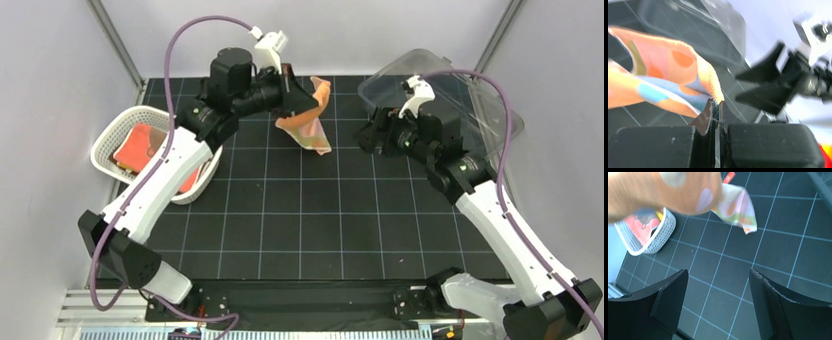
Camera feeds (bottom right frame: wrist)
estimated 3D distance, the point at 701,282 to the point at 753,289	348 mm.
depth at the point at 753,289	140 mm.
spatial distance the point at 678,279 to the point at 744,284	312 mm.
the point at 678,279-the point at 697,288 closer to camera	The point at 678,279.
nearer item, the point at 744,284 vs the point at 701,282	The point at 744,284.
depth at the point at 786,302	70 mm.
